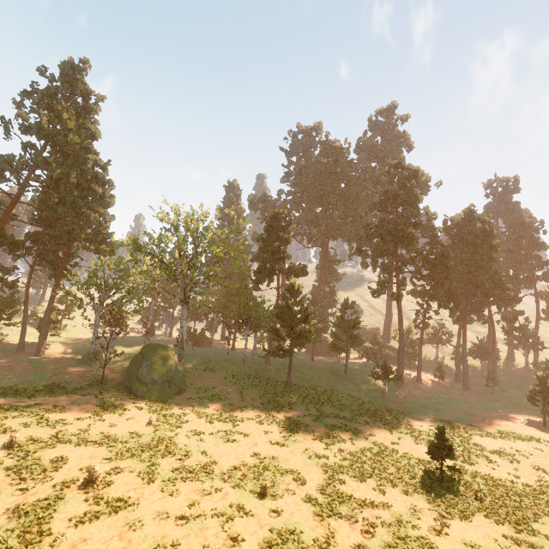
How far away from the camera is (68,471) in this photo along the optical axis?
14695mm

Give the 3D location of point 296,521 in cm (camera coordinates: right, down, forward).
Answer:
(108, 1215, 1352)

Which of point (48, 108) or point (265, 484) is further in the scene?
point (48, 108)

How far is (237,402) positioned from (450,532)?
20862 millimetres

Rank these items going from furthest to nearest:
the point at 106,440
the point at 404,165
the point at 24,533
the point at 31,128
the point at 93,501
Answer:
the point at 404,165 → the point at 31,128 → the point at 106,440 → the point at 93,501 → the point at 24,533

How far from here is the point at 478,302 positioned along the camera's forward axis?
45.5 meters

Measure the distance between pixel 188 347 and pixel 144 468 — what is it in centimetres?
3475

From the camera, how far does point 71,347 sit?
1767 inches

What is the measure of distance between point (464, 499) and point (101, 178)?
52168 millimetres

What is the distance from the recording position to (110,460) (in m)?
16.1

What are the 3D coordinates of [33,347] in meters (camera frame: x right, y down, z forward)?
(-35.32, 10.73, 40.16)

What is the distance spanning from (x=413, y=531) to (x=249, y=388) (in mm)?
22997

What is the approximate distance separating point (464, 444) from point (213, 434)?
22092 mm

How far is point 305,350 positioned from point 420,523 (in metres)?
47.4

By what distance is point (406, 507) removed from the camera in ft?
50.7

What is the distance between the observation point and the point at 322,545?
1203 cm

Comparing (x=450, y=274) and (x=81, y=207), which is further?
(x=450, y=274)

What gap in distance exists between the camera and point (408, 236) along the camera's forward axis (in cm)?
3962

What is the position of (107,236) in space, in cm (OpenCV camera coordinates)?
(-2484, -568, 4088)

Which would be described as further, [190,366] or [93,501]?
[190,366]

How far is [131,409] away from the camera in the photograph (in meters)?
24.2

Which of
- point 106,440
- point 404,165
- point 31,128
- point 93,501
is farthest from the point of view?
point 404,165

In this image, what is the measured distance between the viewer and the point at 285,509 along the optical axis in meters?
14.3
